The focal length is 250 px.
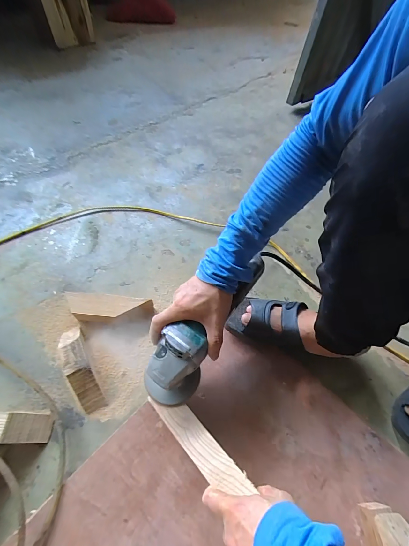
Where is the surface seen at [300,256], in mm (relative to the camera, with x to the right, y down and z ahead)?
(254, -44, 667)

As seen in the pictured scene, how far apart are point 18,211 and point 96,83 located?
2.922ft

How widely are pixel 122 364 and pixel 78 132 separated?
911 millimetres

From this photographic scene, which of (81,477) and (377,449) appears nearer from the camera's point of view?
(81,477)

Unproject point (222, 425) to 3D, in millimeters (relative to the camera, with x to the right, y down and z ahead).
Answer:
(31, 257, 425)

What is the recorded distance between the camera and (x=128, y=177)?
0.825m

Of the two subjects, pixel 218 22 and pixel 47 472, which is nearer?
pixel 47 472

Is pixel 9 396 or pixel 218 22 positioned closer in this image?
pixel 9 396

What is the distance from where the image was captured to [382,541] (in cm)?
33.4

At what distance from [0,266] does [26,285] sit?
9.2cm

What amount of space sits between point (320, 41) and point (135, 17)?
1.114m

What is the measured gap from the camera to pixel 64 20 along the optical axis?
142.0cm

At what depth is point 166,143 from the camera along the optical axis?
94.3 centimetres

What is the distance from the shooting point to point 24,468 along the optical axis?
15.24 inches

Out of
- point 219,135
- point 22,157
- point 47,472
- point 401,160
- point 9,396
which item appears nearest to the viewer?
point 401,160

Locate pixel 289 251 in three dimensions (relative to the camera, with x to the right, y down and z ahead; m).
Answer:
(0.229, -0.058, 0.677)

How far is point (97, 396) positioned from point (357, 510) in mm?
445

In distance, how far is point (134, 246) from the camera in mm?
649

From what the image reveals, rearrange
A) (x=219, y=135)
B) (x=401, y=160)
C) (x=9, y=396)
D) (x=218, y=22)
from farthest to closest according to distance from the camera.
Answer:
(x=218, y=22) → (x=219, y=135) → (x=9, y=396) → (x=401, y=160)

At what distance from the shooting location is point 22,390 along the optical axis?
0.447m

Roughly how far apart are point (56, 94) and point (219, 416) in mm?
1398

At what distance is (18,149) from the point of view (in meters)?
0.863

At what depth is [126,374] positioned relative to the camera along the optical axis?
0.474 metres
